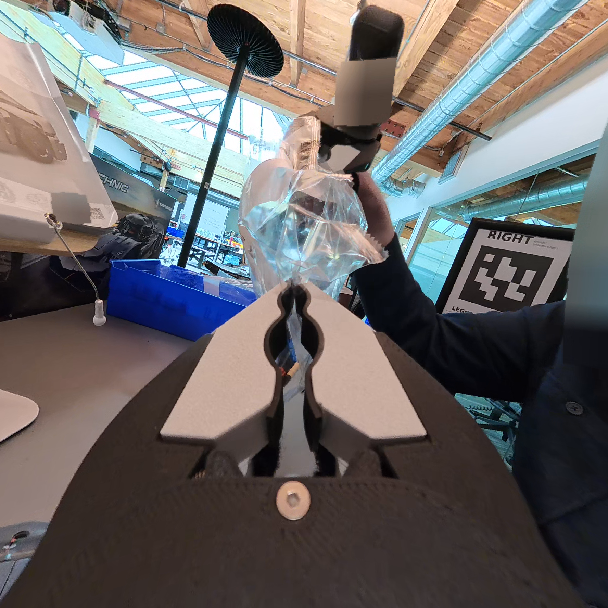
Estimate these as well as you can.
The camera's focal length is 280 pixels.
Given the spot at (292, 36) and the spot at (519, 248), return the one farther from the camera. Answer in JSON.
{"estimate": "spot at (292, 36)"}
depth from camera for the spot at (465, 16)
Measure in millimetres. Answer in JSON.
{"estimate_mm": 2528}
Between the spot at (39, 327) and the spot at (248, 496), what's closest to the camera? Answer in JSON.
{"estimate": "spot at (248, 496)"}
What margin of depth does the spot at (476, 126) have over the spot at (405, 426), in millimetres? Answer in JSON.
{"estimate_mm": 3524}
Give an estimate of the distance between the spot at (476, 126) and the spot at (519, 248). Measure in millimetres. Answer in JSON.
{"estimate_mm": 3924}
